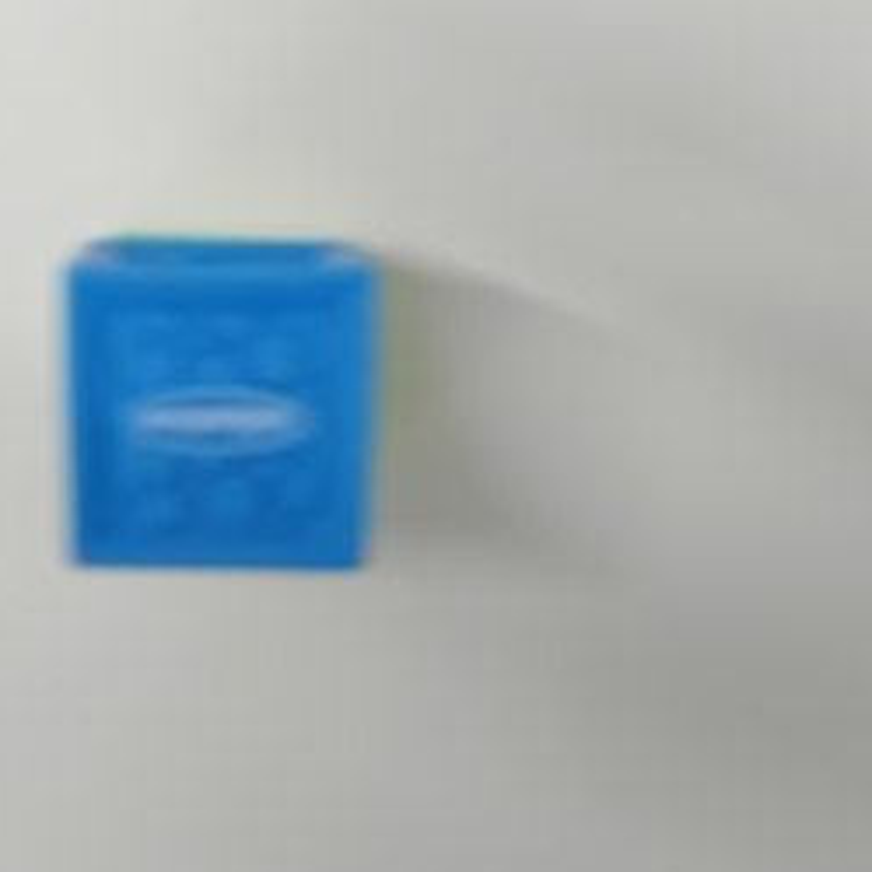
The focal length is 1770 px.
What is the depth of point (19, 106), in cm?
38.9
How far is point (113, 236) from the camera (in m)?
0.396
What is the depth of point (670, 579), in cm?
41.7
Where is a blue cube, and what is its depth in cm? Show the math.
Pixel: (222, 355)
Opposite edges: (71, 402), (372, 402)
Size in the image = 372 − 71 = 301 px
Real size ≈ 5.1 cm
Distance from the camera = focal length × real size ÷ size in the image = 1770 × 5.1 ÷ 301 = 30.0 cm
